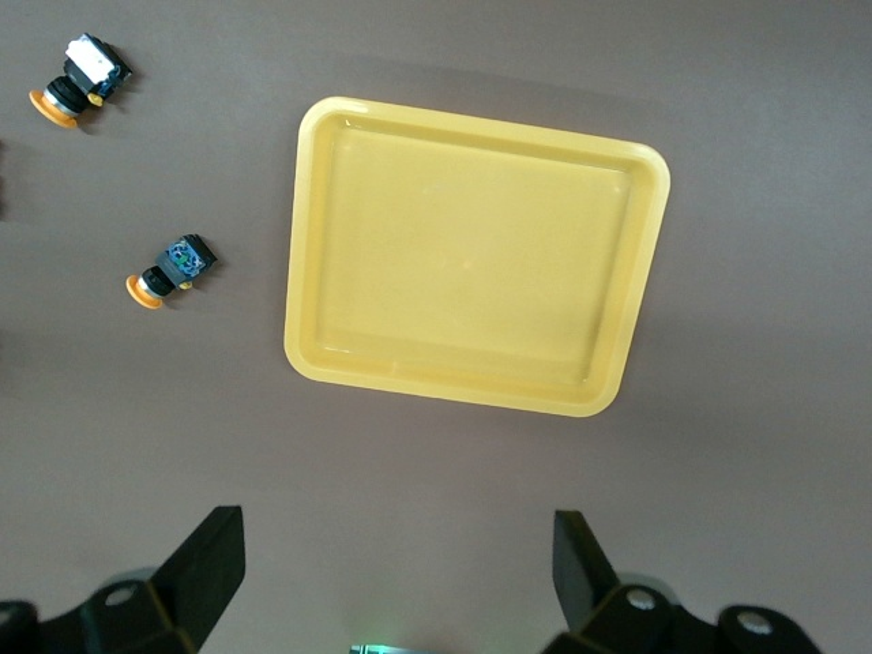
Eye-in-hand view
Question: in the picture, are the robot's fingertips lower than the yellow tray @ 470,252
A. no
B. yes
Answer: B

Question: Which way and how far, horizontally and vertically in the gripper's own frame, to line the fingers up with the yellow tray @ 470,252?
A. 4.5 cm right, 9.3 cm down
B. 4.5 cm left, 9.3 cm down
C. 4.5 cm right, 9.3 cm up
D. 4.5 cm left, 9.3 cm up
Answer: C

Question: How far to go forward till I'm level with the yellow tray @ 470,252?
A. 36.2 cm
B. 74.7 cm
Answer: A

